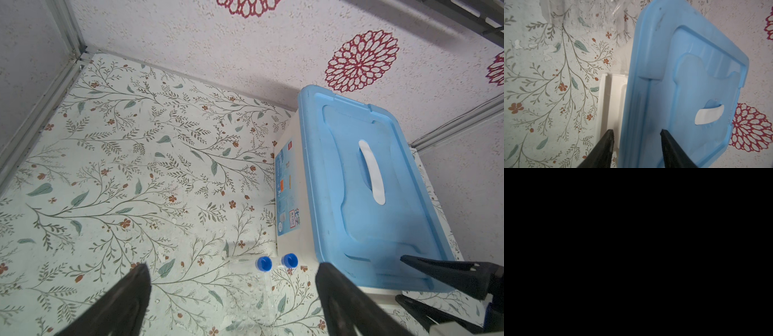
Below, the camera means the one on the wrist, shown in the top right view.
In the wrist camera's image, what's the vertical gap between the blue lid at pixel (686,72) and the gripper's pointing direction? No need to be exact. That's 48 mm up, gripper frame.
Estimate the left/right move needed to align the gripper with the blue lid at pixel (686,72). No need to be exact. It comes to 57 mm right.
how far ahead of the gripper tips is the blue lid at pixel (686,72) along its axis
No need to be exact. The blue lid at pixel (686,72): 37 mm.
